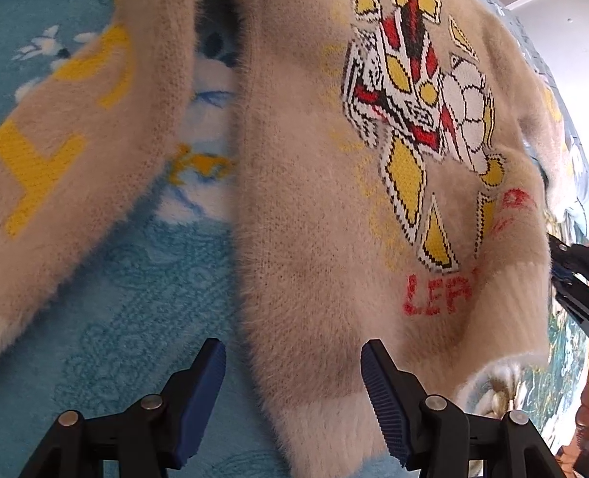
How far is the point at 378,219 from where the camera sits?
15.2 cm

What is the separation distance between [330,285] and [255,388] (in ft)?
0.188

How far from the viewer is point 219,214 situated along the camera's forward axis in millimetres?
130

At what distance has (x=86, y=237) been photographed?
4.02 inches

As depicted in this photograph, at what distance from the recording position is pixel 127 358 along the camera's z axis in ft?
0.337

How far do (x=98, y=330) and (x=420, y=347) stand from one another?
16.1 cm

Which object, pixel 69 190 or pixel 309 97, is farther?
pixel 309 97

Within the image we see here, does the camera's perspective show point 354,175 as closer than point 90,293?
No

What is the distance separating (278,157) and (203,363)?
9.6 cm

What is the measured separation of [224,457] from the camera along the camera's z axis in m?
0.109

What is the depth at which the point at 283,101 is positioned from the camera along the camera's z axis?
0.476 feet

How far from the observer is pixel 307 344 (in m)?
0.124

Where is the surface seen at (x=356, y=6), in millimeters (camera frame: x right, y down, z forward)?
(42, -157, 151)

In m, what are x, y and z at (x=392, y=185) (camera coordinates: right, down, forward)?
(0.055, -0.030, 0.159)

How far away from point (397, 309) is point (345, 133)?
3.87 inches

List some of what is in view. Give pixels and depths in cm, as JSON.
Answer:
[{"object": "blue floral blanket", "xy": [101, 322], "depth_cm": 10.1}, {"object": "fuzzy beige sweater", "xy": [314, 225], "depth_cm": 13.6}]

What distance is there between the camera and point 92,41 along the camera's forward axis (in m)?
0.109
